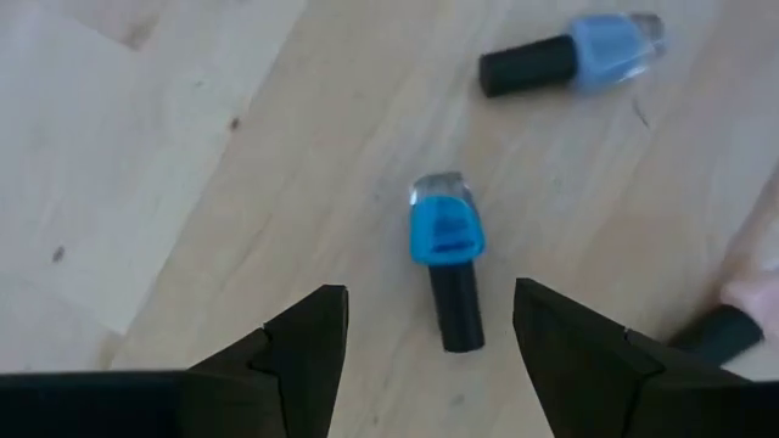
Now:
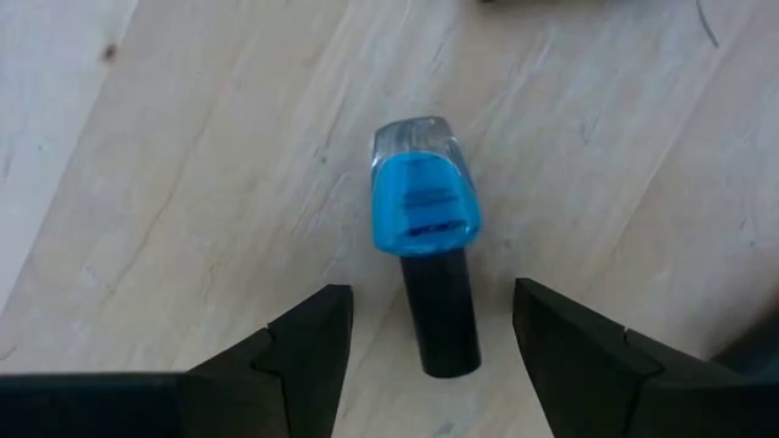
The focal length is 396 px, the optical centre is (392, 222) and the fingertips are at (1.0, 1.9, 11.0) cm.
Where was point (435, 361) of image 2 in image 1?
[451, 341]
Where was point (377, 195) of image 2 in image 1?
[414, 223]
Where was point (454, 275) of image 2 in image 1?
[464, 281]
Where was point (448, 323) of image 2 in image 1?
[461, 310]
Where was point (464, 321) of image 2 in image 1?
[472, 313]
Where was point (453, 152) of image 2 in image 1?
[467, 196]
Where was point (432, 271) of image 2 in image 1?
[450, 278]
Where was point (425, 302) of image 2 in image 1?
[445, 296]
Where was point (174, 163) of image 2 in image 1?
[273, 197]
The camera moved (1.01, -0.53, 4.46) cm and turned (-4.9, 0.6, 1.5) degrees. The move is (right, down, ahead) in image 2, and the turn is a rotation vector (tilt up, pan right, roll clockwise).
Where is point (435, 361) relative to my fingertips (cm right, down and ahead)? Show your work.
Match in image 1: (451, 341)
Lens distortion: small
With the camera's turn undone = (451, 341) rotated by (4.9, -0.6, -1.5) degrees = (448, 303)
Parallax in y = 303 - 361 = -58 px
Pixels from centre = 303 - 222 = 81 px
Depth = (focal length * move down - pixels from centre * move ahead) / parallax = (396 * (-0.53) - 81 * 4.46) / (-58) = (-209.88 - 361.26) / (-58) = -571.14 / (-58) = 9.8 cm
Right of the camera = (x - centre x) * depth / focal length = (435 - 392) * 9.8 / 396 = 1.1 cm
Down from the camera = (y - centre y) * depth / focal length = (361 - 222) * 9.8 / 396 = 3.4 cm
From the fingertips = (right, down, depth) - fingertips = (1.1, 3.4, 9.8) - (1.0, 1.9, 11.0) = (0.1, 1.5, -1.2) cm
Between the fingers? maybe
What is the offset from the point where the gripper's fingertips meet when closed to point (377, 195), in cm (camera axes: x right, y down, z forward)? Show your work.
Match in image 1: (414, 223)
Lens distortion: small
With the camera's turn undone = (414, 223) rotated by (4.9, -0.6, -1.5) degrees = (409, 189)
Parallax in x = 409 - 377 = 32 px
Pixels from centre = 409 - 392 = 17 px
Depth = (focal length * move right - pixels from centre * move ahead) / parallax = (396 * 1.01 - 17 * 4.46) / 32 = (399.96 - 75.82) / 32 = 324.14 / 32 = 10.1 cm
Right of the camera = (x - centre x) * depth / focal length = (377 - 392) * 10.1 / 396 = -0.4 cm
Down from the camera = (y - centre y) * depth / focal length = (195 - 222) * 10.1 / 396 = -0.7 cm
From the fingertips = (right, down, depth) - fingertips = (-0.4, -0.7, 10.1) - (1.0, 1.9, 11.0) = (-1.4, -2.6, -0.9) cm
Between the fingers? no
